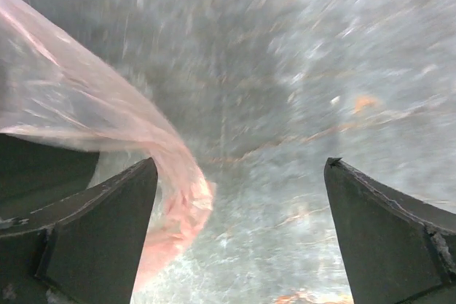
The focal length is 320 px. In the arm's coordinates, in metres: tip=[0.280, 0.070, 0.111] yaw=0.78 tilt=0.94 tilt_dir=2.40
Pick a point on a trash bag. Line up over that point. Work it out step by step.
Trash bag: pixel (29, 88)
Spot straight below the gripper: (249, 158)
Error right in the picture: about -0.171 m
Error up in the picture: about 0.054 m
Picture right, in the arm's axes = (cos(yaw), sin(yaw)) = (cos(0.78), sin(0.78)) = (0.711, 0.703)
Picture up, in the arm's axes = (-sin(yaw), cos(yaw)) = (-0.703, 0.711)
Move = error right * picture right + error up * picture up = -0.171 * (0.711, 0.703) + 0.054 * (-0.703, 0.711) = (-0.160, -0.082) m
Target = tip + move = (0.280, 0.070) + (-0.160, -0.082) = (0.120, -0.012) m
Distance to move = sqrt((-0.160)^2 + (-0.082)^2) = 0.180 m
Lined up before the move (within 0.02 m)? 0.180 >= 0.02, so no
